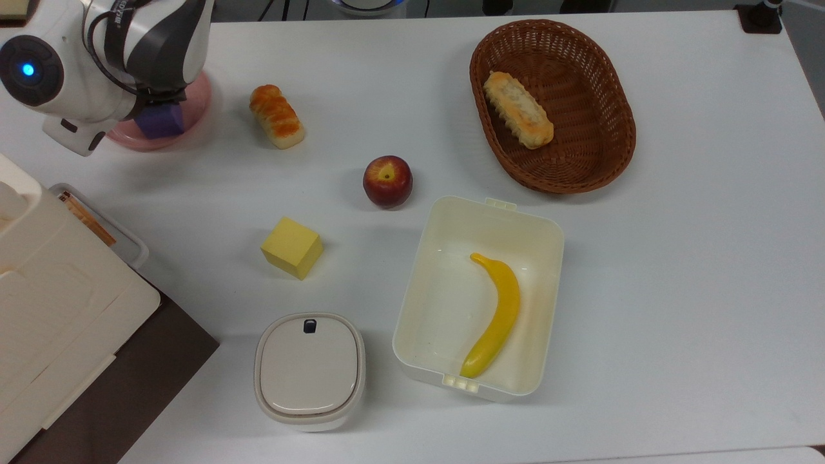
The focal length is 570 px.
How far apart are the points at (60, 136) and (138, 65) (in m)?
0.191
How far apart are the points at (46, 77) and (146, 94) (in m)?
0.229
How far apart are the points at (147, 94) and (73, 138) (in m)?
0.125
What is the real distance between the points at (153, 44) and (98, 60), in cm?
9.2
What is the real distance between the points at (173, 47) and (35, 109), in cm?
15.8
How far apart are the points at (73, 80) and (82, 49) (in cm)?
4.8
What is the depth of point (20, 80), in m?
0.591
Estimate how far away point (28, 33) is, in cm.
58.4
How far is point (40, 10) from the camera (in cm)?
60.2
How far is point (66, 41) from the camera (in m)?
0.601
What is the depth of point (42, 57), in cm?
58.5
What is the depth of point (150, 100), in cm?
84.6
